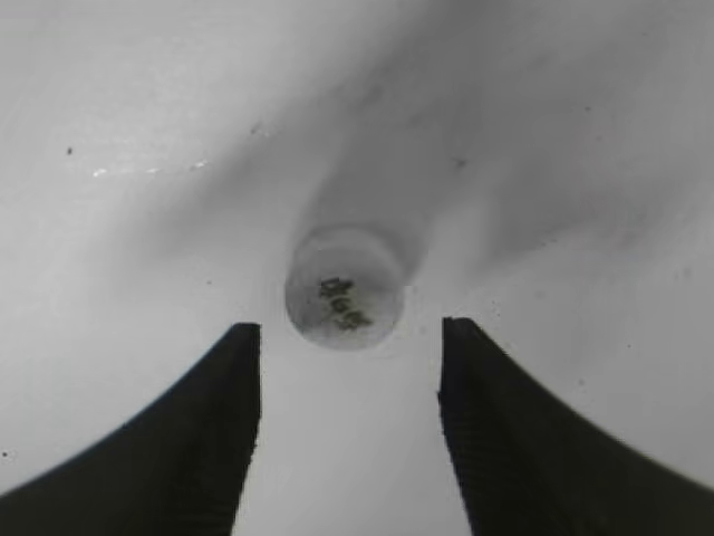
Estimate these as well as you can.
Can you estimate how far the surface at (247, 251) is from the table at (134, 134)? They're about 0.038 m apart.
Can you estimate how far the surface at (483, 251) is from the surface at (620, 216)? They're about 0.036 m apart.
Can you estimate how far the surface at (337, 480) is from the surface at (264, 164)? They're about 0.103 m apart.
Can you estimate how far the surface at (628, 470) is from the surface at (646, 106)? They're about 0.095 m apart.
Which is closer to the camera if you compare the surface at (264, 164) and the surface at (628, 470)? the surface at (628, 470)
